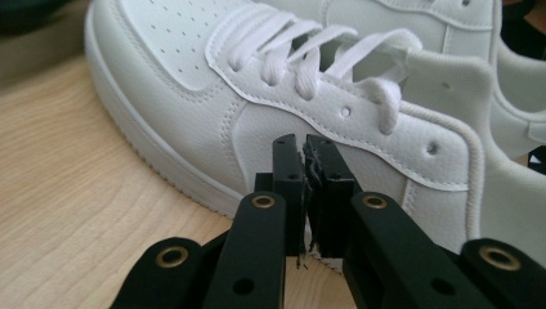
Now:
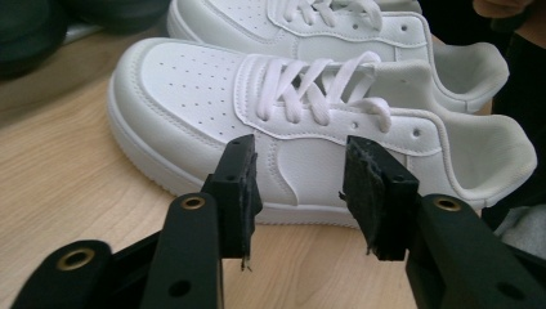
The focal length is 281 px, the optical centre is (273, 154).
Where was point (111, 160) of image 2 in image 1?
[101, 152]
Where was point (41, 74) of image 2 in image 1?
[18, 42]
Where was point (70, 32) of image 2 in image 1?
out of view
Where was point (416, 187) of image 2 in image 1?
on the gripper
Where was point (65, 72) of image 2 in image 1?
[48, 42]
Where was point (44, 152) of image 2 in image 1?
[17, 140]
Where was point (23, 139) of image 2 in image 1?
out of view
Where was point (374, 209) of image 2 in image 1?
on the gripper
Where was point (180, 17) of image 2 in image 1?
out of view
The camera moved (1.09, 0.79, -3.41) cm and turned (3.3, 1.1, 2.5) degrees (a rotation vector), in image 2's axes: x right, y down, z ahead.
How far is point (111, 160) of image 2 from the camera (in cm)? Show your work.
In image 1: (101, 152)
Lens distortion: small
Without the rotation = (101, 152) rotated by (-3.3, -1.1, -2.5) degrees = (94, 176)
Shift in x = 94 - 111 = -17 px
Pixels from centre = 94 - 273 = -179 px
Depth = (focal length · move right - pixels from centre · move ahead) / shift = (281 · 1.09 - (-179) · (-3.41)) / (-17) = (306.29 - 610.39) / (-17) = -304.1 / (-17) = 17.9 cm
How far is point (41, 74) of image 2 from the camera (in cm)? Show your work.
In image 1: (18, 42)
Lens distortion: small
Without the rotation = (18, 42) rotated by (-3.3, -1.1, -2.5) degrees = (9, 70)
Shift in x = 9 - 41 = -32 px
Pixels from centre = 9 - 273 = -264 px
Depth = (focal length · move right - pixels from centre · move ahead) / shift = (281 · 1.09 - (-264) · (-3.41)) / (-32) = (306.29 - 900.24) / (-32) = -593.95 / (-32) = 18.6 cm
